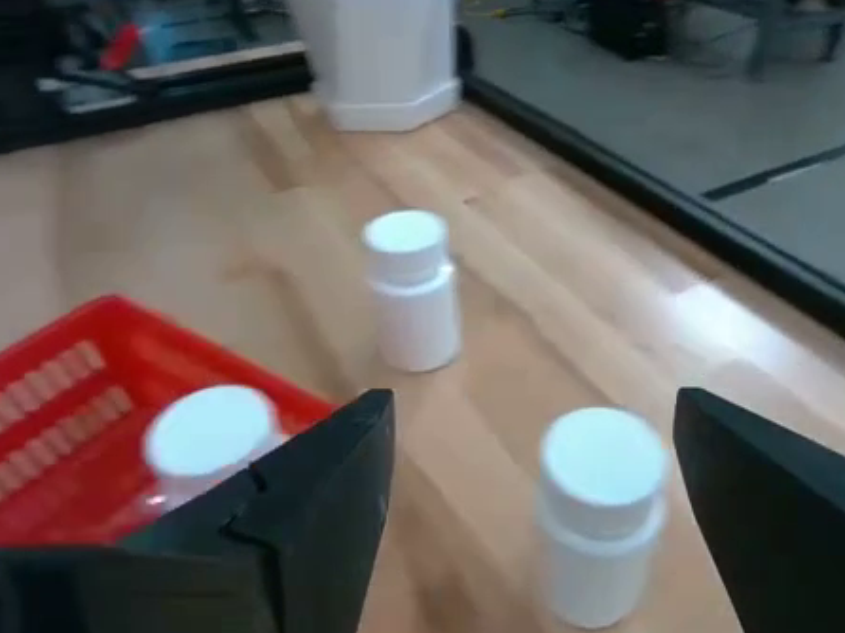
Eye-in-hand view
> If the gripper's lateral error is its position minus the bottle at 412,273's, with leftward positive in the camera view, is that error positive or negative?
negative
> If the cap at 601,446 stays put and the bottle at 412,273 is nudged so they separate, which way is the bottle at 412,273 nudged, right or left, as the camera sees it?
left
> If this picture were projected onto a translucent screen, which side would the cap at 601,446 be on for someone watching from behind it: left or right?
left
> If a photographer sorted just the cap at 601,446 and the bottle at 412,273 into near and far layers, would the cap at 601,446 go in the background or the foreground?
the foreground
